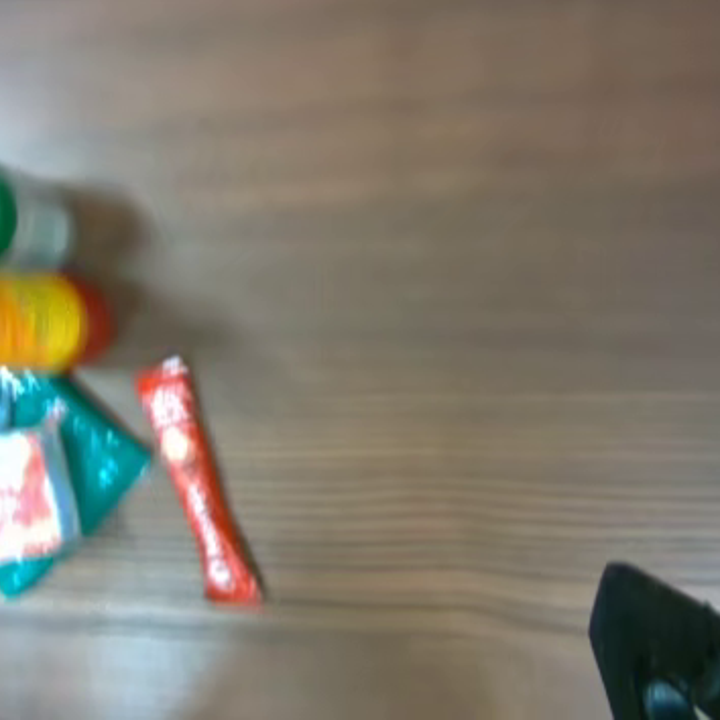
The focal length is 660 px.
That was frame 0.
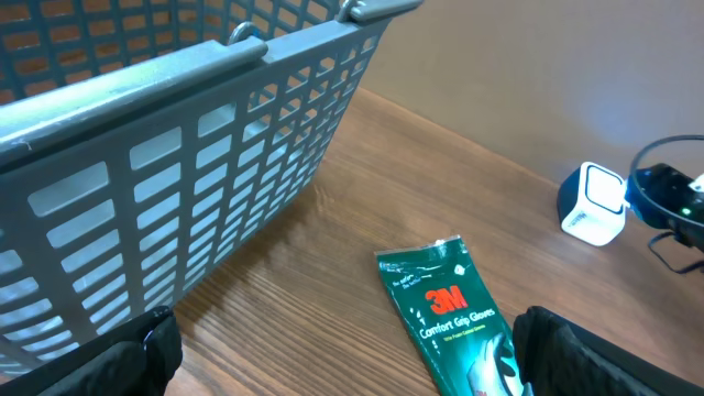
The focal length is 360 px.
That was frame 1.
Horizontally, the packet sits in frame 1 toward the right.
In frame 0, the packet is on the left.
